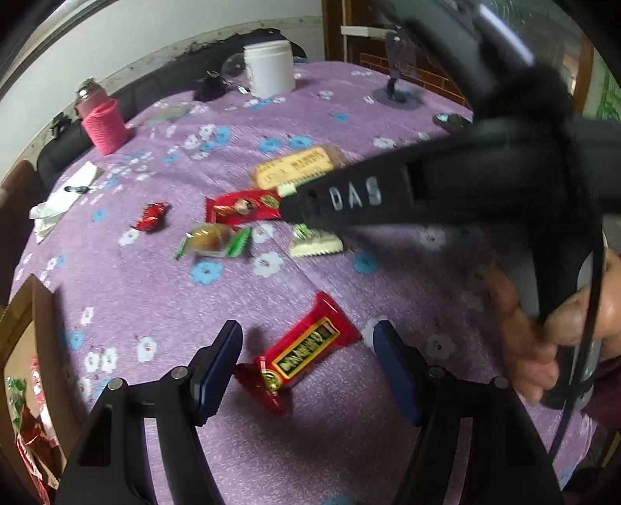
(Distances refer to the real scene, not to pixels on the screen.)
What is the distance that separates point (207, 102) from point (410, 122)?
38.7 cm

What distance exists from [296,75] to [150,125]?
1.083 feet

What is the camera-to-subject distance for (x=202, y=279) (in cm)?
15.1

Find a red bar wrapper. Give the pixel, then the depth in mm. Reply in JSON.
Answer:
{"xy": [301, 352], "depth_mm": 112}

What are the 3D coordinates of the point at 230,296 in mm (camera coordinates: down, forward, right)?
(22, 143, -48)

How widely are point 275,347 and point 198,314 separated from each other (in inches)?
2.26

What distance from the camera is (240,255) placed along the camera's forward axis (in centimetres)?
15.9

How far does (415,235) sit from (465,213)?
0.130 m

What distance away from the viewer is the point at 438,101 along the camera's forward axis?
315 mm

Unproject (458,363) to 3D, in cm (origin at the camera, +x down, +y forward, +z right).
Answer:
(5.8, 10.8, 8.6)

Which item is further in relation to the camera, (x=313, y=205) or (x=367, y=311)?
(x=367, y=311)

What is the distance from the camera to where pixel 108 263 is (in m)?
0.164

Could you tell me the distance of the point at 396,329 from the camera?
0.407 ft

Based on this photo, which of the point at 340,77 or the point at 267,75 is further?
the point at 340,77

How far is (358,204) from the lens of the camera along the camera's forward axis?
2.24 inches

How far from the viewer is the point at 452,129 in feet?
0.819

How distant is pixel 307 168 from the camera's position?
0.633ft

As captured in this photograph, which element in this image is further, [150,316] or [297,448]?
[150,316]
